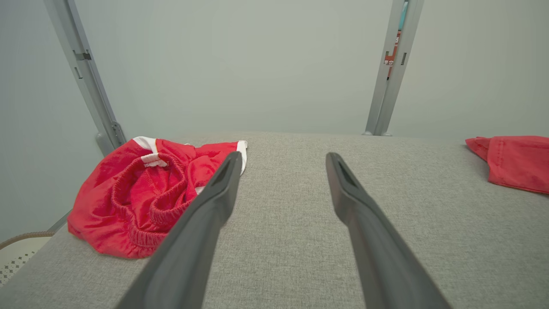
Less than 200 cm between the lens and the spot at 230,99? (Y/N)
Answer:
Y.
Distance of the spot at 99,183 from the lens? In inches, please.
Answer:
Roughly 11.0 in from the viewpoint.
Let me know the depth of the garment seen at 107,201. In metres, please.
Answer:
Its depth is about 0.236 m.
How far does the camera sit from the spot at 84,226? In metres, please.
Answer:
It's roughly 0.206 m from the lens.
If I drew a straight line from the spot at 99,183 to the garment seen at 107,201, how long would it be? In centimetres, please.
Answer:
Approximately 6.5 cm.
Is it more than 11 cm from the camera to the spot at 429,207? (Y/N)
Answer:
Y.
